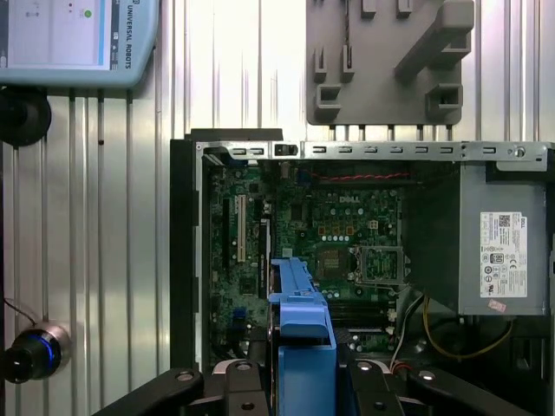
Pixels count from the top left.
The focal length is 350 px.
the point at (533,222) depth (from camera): 30.9 cm
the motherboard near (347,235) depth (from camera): 44.9 cm
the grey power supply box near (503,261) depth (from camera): 30.9 cm
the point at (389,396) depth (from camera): 9.5 cm
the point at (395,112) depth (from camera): 46.3 cm
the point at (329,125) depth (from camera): 47.0 cm
